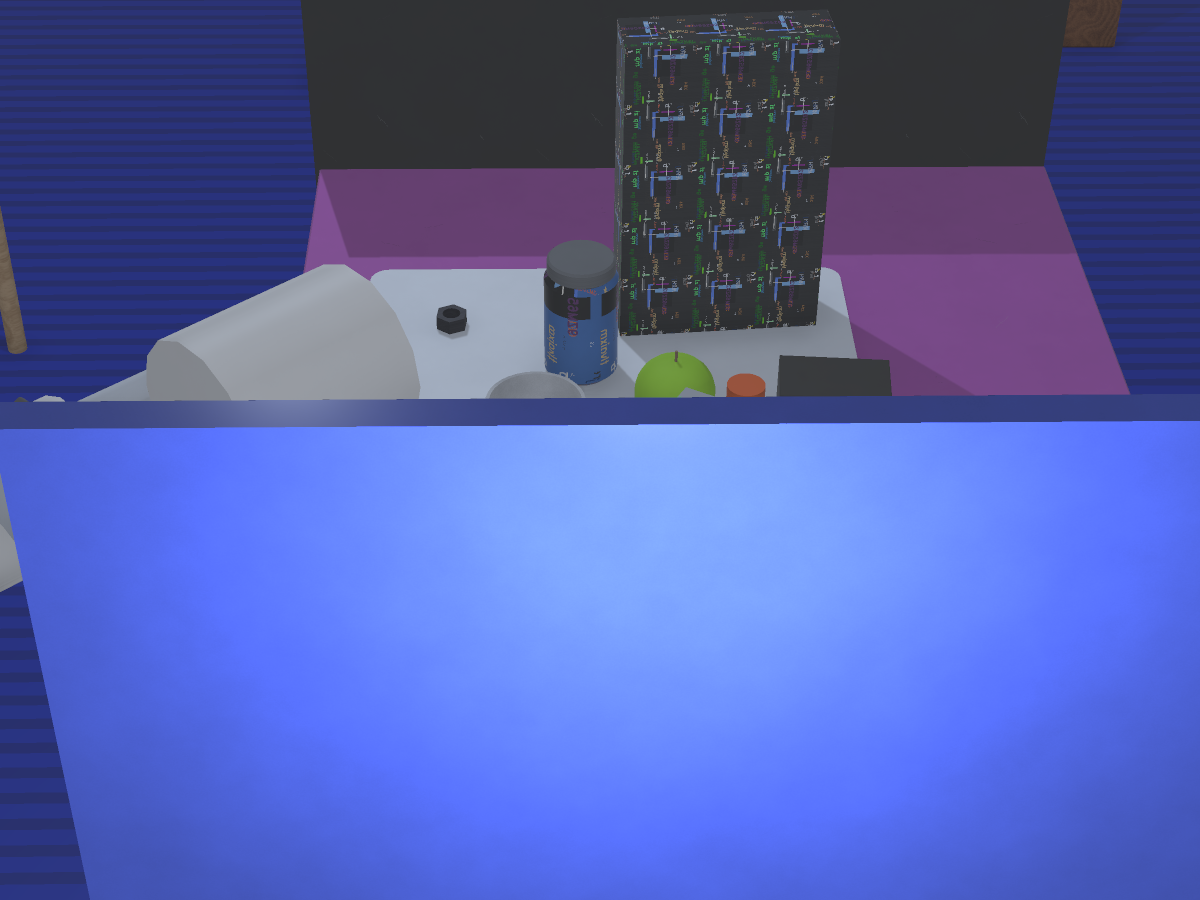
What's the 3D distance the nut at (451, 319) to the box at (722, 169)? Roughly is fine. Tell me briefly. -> Just about 0.3 metres.
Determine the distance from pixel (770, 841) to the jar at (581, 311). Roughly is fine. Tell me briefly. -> That's roughly 0.8 metres.
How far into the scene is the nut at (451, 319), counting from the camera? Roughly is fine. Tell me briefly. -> 1.9 metres from the camera.
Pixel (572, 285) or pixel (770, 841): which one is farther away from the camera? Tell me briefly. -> I think pixel (572, 285).
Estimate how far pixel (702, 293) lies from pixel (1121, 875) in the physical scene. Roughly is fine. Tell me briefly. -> Estimated: 0.9 metres.
